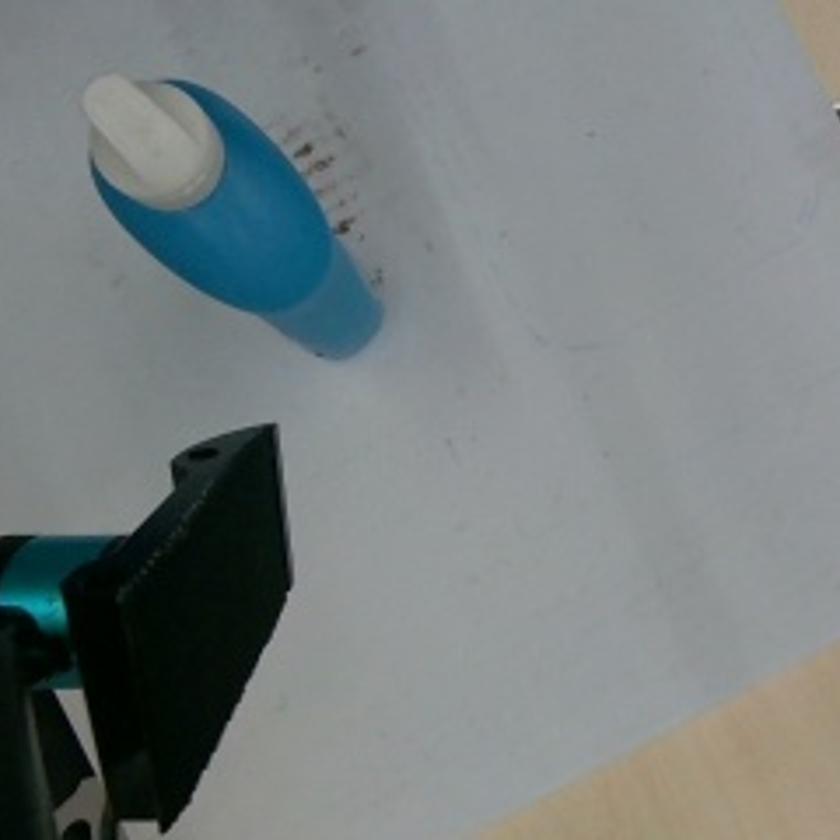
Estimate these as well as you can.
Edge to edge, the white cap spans 3.3 cm.
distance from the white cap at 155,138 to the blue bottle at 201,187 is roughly 1.8 cm
